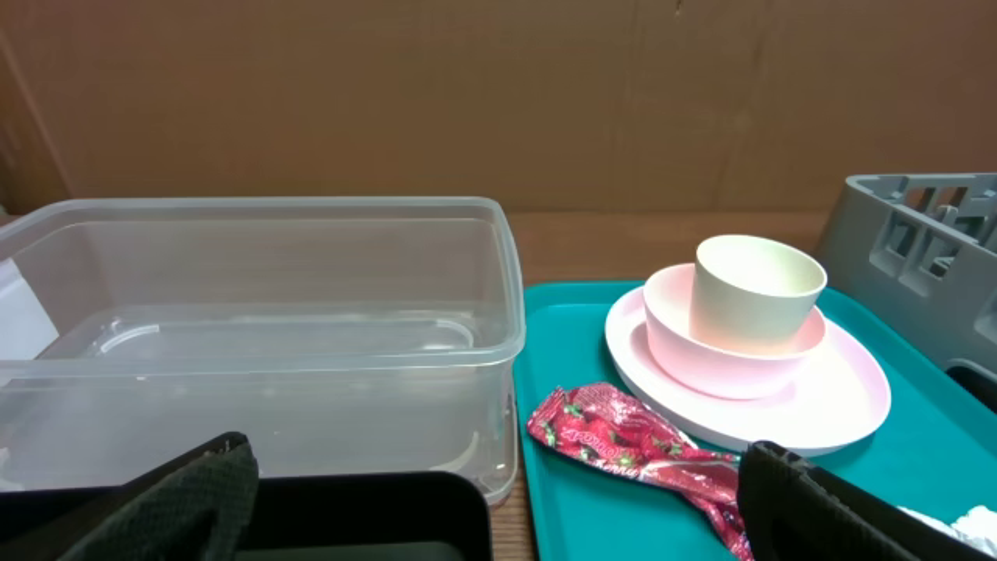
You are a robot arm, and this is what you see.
[request] Tell me, which is farther from the gripper's fingertips: the pale pink dish at (826, 412) or the red wrapper at (594, 423)?
[A] the red wrapper
[B] the pale pink dish
[reply] [B]
[request] Given that the cup at (770, 267) won't move, must the red wrapper at (594, 423) go left or right to reach it?
[A] right
[B] left
[reply] [A]
[request] For reaching the cup at (770, 267), does the pale pink dish at (826, 412) go up or down in the picture?
[A] down
[B] up
[reply] [B]
